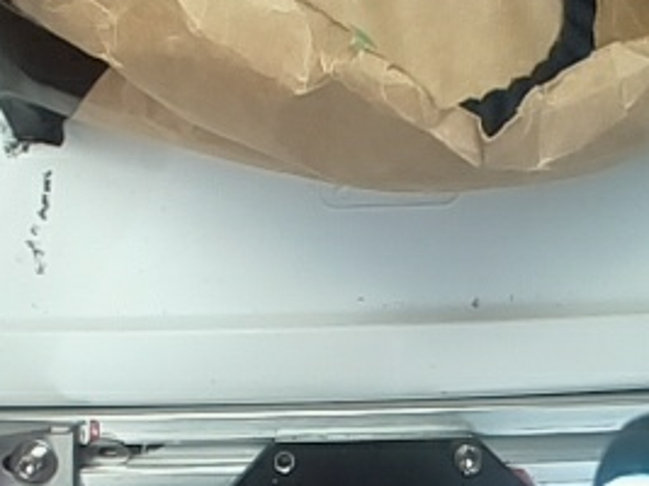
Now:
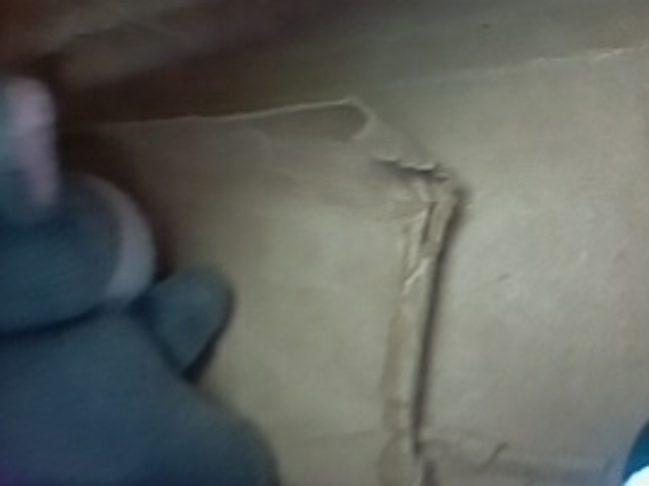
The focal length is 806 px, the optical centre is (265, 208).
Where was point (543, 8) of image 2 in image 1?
out of view
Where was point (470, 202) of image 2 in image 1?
out of view
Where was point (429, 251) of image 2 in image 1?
out of view
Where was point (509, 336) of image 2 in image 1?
out of view
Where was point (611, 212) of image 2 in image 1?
out of view
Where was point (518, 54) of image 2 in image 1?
out of view
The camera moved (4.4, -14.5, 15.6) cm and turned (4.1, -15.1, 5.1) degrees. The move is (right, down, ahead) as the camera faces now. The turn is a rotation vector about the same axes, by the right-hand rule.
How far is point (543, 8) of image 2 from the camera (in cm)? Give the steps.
In image 1: out of view, so can't triangulate
Estimated depth ≈ 12.6 cm
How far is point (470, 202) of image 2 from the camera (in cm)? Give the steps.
In image 1: out of view, so can't triangulate
Estimated depth ≈ 12.5 cm
